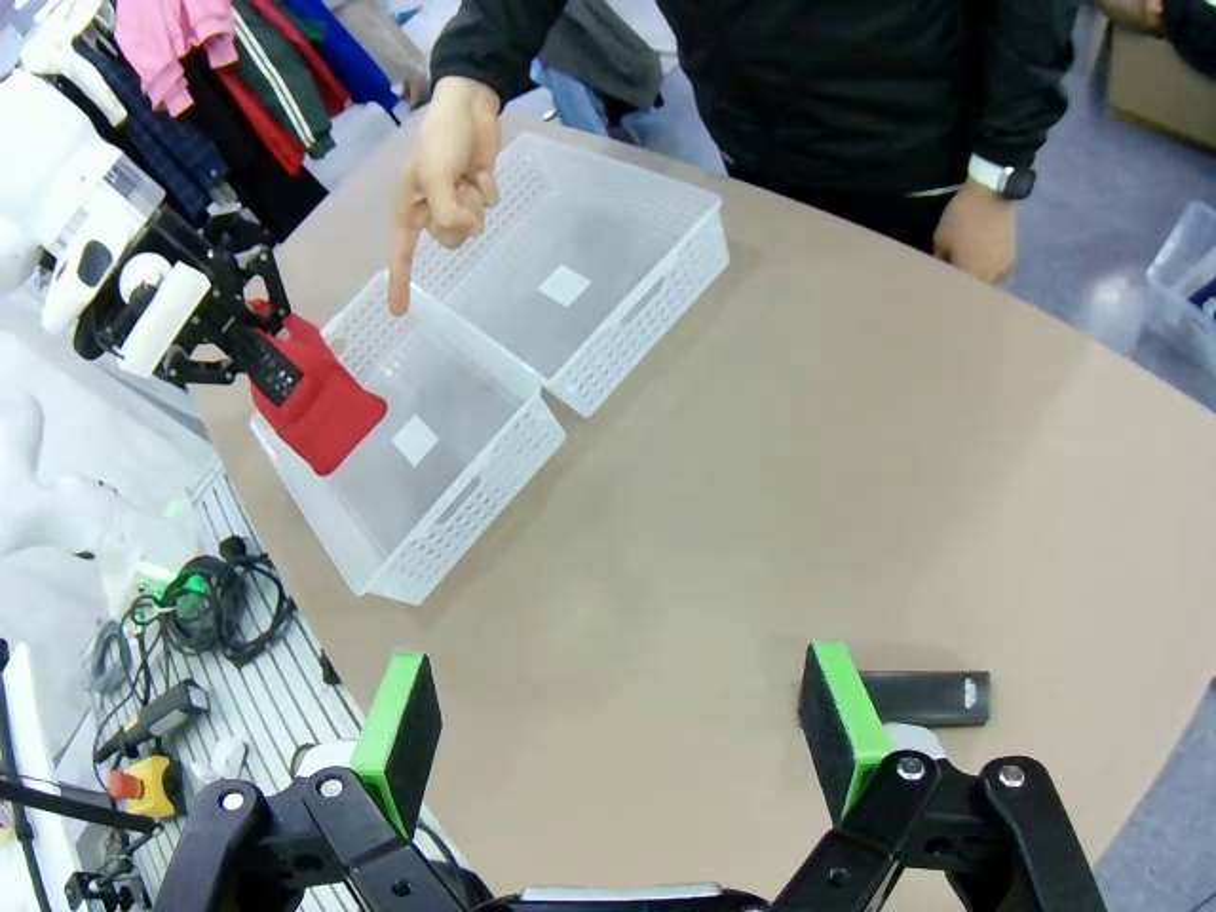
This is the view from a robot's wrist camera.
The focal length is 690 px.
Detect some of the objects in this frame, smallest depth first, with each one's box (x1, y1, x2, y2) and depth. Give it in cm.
1. black wristwatch: [967, 154, 1036, 201], 50.8 cm
2. clear plastic bin: [251, 274, 564, 604], 62.6 cm
3. clear plastic bin: [412, 135, 728, 416], 66.0 cm
4. red garment: [213, 66, 306, 177], 165.5 cm
5. red garment: [251, 0, 352, 116], 173.5 cm

